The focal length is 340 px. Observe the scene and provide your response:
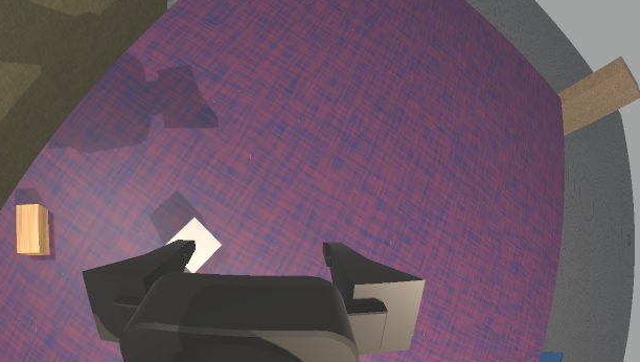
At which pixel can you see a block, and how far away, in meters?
[202,243], 0.241 meters

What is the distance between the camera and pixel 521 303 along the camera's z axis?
0.427m

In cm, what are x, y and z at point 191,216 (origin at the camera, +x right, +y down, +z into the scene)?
(-11.1, 3.1, 28.2)

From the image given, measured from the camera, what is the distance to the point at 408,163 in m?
0.397

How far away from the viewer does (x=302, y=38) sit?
15.20 inches

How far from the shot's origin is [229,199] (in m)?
0.300

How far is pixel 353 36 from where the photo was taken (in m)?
0.422

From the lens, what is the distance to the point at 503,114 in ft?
1.713

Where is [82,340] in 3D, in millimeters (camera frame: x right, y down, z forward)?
(-192, 137, 212)

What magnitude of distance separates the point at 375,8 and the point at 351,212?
31.3cm

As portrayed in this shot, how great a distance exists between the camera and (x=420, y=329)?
346 mm

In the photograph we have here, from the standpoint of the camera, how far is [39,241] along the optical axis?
0.199 meters

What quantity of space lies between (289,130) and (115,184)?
0.582ft
